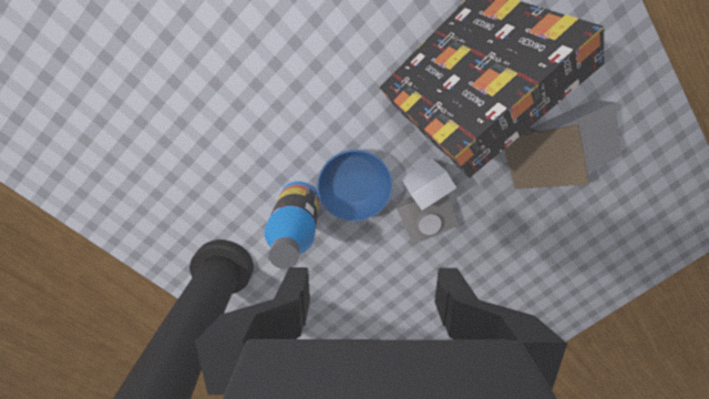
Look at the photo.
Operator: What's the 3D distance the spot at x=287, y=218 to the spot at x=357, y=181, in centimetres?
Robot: 13.4 cm.
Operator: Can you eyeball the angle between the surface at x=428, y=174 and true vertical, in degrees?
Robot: 0°.
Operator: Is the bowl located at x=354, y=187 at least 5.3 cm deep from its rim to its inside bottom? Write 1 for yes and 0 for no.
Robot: 0
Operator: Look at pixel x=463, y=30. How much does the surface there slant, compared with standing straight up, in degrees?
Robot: 29°.
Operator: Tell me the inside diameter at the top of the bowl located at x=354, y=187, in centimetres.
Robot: 9.5 cm.
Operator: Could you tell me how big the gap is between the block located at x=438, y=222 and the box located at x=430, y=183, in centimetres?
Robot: 0.6 cm.
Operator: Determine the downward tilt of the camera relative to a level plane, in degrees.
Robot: 68°.
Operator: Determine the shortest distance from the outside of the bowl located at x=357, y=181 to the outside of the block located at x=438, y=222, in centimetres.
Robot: 2.6 cm.
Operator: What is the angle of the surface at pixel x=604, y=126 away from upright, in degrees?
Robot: 90°.
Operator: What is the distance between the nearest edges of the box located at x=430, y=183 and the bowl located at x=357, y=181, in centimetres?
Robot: 2.0 cm.
